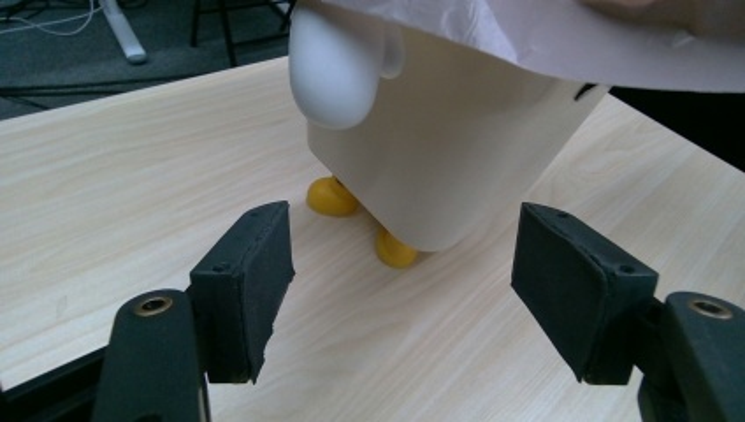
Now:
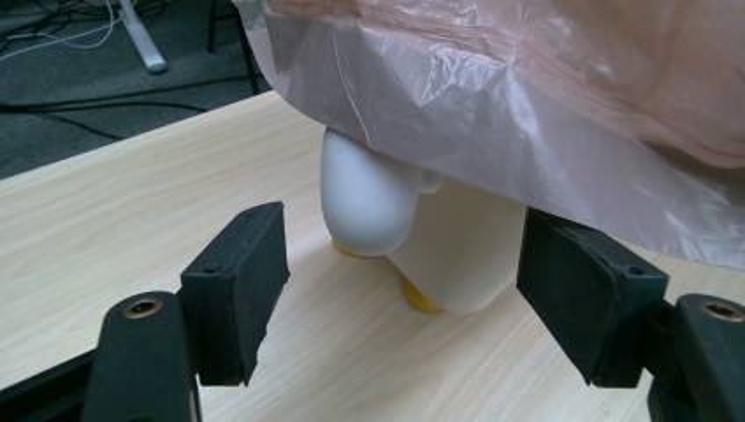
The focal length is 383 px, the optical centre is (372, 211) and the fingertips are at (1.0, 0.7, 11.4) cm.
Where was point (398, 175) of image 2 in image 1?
[355, 37]
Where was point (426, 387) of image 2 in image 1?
[393, 334]
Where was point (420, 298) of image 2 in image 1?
[391, 252]
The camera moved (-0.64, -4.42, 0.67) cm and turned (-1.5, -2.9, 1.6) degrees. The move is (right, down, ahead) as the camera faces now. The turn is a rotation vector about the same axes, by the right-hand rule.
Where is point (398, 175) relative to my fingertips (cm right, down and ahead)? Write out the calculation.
Match in image 1: (355, 37)
Lens distortion: small
Corrected for the turn = (355, 37) rotated by (1.5, 2.9, -1.6) degrees = (369, 25)
Parallax in y = 25 - 175 = -150 px
Pixels from centre = 25 - 211 = -186 px
Depth = (focal length * move down - pixels from centre * move ahead) / parallax = (383 * (-4.42) - (-186) * 0.67) / (-150) = (-1692.86 - (-124.62)) / (-150) = -1568.24 / (-150) = 10.5 cm
Right of the camera = (x - centre x) * depth / focal length = (398 - 372) * 10.5 / 383 = 0.7 cm
Down from the camera = (y - centre y) * depth / focal length = (175 - 211) * 10.5 / 383 = -1.0 cm
Offset = (right, down, depth) - fingertips = (0.7, -1.0, 10.5) - (1.0, 0.7, 11.4) = (-0.3, -1.7, -0.9) cm
Is that point where the fingertips would close? no
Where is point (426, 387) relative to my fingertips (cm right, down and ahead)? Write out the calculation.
Match in image 1: (393, 334)
Lens distortion: small
Corrected for the turn = (393, 334) rotated by (1.5, 2.9, -1.6) degrees = (416, 323)
Parallax in y = 323 - 387 = -64 px
Pixels from centre = 323 - 211 = 112 px
Depth = (focal length * move down - pixels from centre * move ahead) / parallax = (383 * (-4.42) - 112 * 0.67) / (-64) = (-1692.86 - 75.04) / (-64) = -1767.9 / (-64) = 27.6 cm
Right of the camera = (x - centre x) * depth / focal length = (426 - 372) * 27.6 / 383 = 3.9 cm
Down from the camera = (y - centre y) * depth / focal length = (387 - 211) * 27.6 / 383 = 12.7 cm
Offset = (right, down, depth) - fingertips = (3.9, 12.7, 27.6) - (1.0, 0.7, 11.4) = (2.9, 12.0, 16.2) cm
Is that point where the fingertips would close? no
